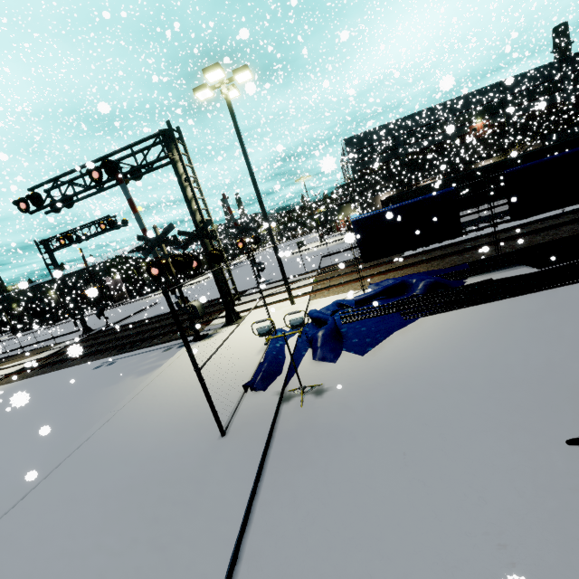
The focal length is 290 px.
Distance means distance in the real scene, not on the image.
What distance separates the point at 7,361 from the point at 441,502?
1303 inches

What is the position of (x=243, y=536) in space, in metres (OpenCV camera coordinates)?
(-0.58, 3.16, 3.69)

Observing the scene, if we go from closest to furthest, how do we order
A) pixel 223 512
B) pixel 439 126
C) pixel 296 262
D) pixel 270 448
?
pixel 223 512 < pixel 270 448 < pixel 296 262 < pixel 439 126

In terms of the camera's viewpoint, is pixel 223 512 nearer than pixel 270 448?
Yes

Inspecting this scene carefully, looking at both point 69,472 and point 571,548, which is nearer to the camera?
point 571,548

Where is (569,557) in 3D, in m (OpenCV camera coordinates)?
(2.50, 2.40, 2.59)

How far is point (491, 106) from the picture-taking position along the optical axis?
44906mm

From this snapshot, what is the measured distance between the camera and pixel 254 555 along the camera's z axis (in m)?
3.43

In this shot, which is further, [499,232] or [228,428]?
[499,232]

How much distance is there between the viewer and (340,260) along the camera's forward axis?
83.9 feet

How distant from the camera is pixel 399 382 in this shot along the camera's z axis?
19.0ft

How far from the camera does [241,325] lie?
13.0 m

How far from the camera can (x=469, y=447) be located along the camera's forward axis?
393 centimetres

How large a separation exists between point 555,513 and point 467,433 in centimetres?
125

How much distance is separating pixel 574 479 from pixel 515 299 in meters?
5.59

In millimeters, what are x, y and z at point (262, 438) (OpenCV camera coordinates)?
(-478, 2665, 5184)

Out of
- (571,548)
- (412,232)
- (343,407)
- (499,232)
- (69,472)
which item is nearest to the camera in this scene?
(571,548)

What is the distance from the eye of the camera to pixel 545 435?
12.4 feet

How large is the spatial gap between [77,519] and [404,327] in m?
7.90

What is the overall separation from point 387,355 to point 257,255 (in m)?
67.5

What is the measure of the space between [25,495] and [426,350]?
8782 mm

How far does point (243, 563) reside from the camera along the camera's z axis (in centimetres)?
339

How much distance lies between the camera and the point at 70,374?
49.0 ft
